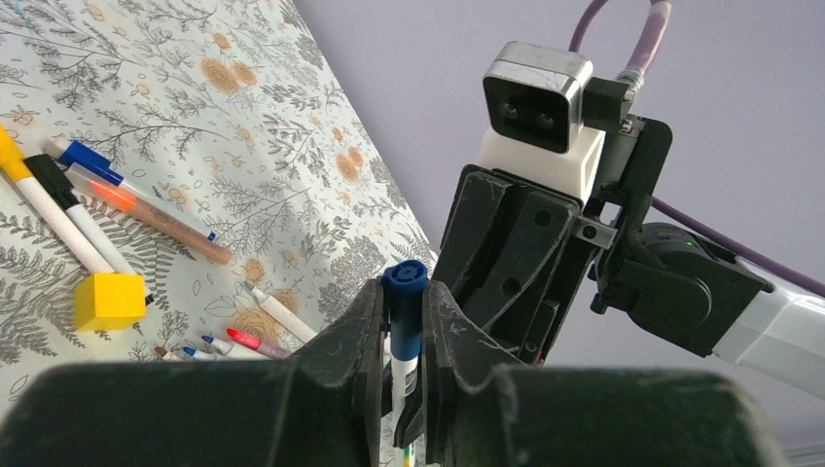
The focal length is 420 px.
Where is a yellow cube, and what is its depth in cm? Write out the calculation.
Location: (110, 300)
Endpoints: (110, 272), (110, 329)
Apparent size = 329 − 272 = 57 px
Real size ≈ 3.2 cm
Depth = focal length × real size ÷ apparent size = 420 × 3.2 ÷ 57 = 23.6 cm
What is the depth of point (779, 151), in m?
0.50
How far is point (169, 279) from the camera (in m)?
0.28
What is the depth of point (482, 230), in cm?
19.6
